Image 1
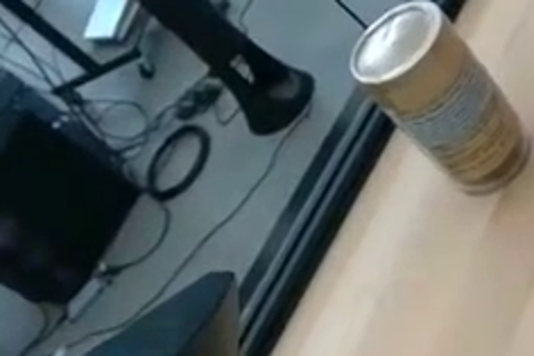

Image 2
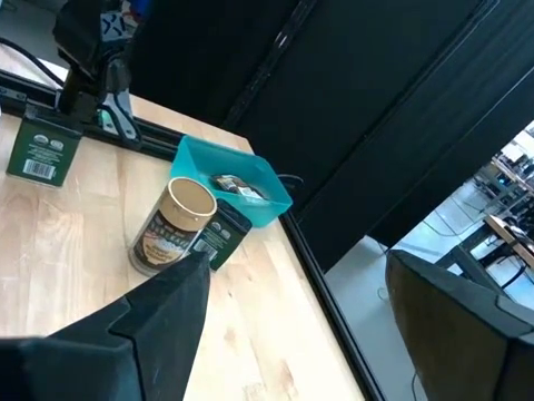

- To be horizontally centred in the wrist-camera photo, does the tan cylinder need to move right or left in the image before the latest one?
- left
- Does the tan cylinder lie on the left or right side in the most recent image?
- left
